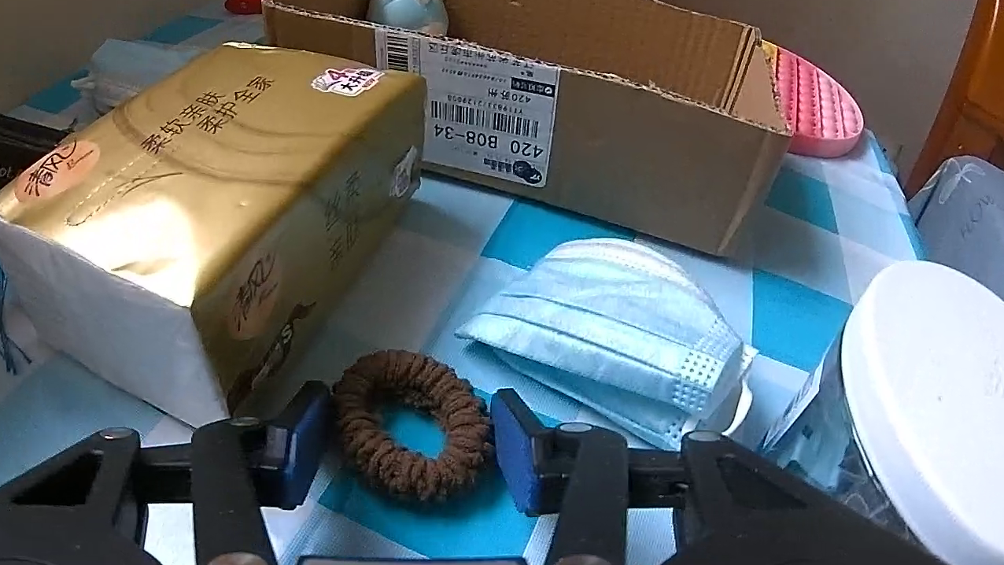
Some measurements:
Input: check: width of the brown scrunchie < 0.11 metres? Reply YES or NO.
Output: YES
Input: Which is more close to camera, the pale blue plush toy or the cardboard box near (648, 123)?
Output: the cardboard box
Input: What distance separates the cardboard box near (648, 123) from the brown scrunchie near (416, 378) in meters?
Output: 0.129 metres
